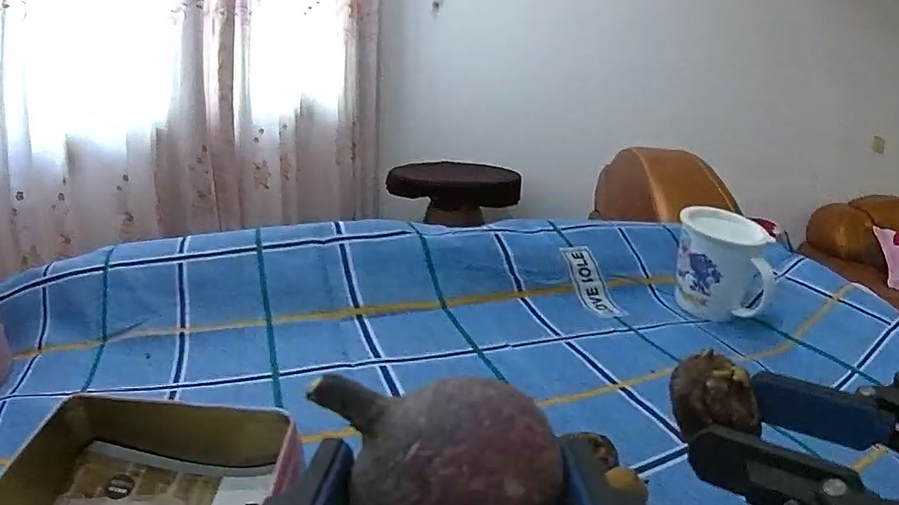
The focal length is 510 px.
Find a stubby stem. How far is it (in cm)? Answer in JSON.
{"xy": [351, 400], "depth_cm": 10.6}
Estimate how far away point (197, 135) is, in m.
1.222
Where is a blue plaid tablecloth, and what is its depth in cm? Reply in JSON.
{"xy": [468, 292], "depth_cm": 46.5}
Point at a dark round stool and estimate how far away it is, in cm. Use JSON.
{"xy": [453, 184], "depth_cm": 206.0}
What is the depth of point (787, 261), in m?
0.498
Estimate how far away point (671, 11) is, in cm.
200.4
